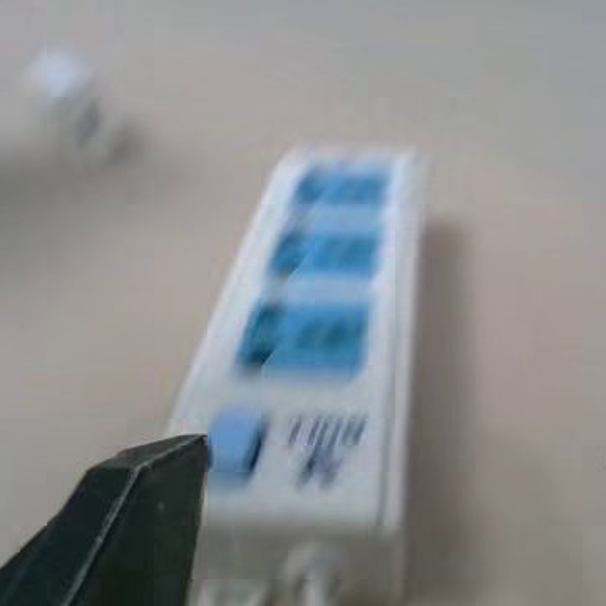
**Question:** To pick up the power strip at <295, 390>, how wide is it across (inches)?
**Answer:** ~2.3 inches

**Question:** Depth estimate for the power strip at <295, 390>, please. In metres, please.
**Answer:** ~0.167 metres

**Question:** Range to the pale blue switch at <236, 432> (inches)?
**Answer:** ~6.2 inches

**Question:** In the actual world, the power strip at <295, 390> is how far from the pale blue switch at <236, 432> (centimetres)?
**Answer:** ~1.9 centimetres

